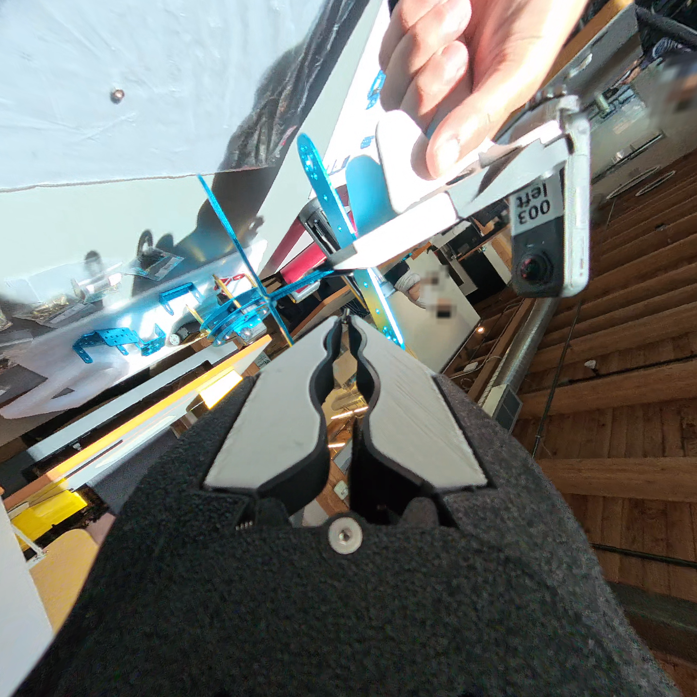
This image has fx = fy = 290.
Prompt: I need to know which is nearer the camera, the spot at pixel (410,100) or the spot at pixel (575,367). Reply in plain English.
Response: The spot at pixel (410,100) is nearer the lens.

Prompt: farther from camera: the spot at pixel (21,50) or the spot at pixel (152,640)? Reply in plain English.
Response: The spot at pixel (21,50).

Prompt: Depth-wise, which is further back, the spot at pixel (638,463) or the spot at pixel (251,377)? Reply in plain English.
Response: That would be the spot at pixel (638,463).

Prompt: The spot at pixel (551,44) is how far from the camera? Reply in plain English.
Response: The camera is 5.4 inches from the spot at pixel (551,44).

